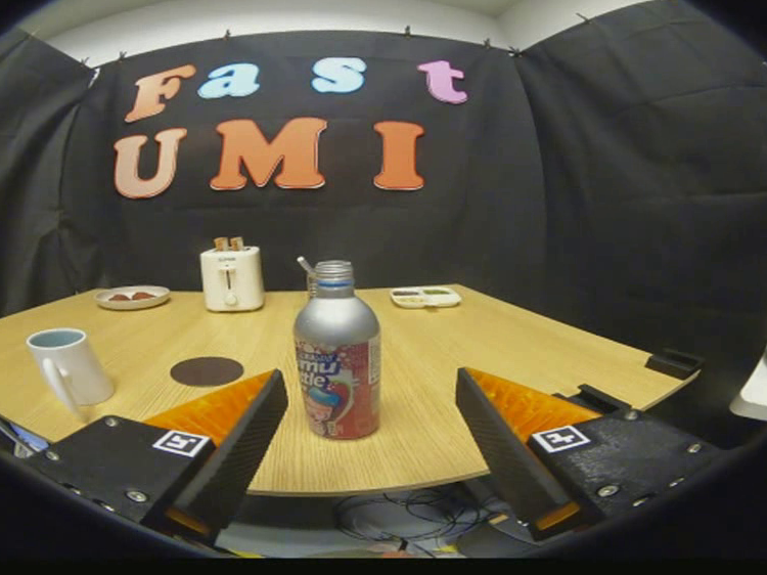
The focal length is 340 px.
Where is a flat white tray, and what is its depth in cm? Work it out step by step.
Location: (424, 297)
Edges: (390, 297), (460, 297)
Apparent span = 460 - 390 = 70 px
Physical span ~ 16.9 cm
Distance from the camera = focal length * physical span / apparent span = 340 * 16.9 / 70 = 82.1 cm
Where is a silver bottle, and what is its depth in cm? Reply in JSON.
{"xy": [339, 355], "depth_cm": 23.6}
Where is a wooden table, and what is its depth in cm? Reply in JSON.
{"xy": [493, 359], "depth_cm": 42.4}
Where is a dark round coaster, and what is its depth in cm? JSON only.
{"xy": [208, 371], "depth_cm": 39.5}
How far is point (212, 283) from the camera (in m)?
0.69
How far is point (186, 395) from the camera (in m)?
0.32
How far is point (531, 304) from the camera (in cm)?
103.1
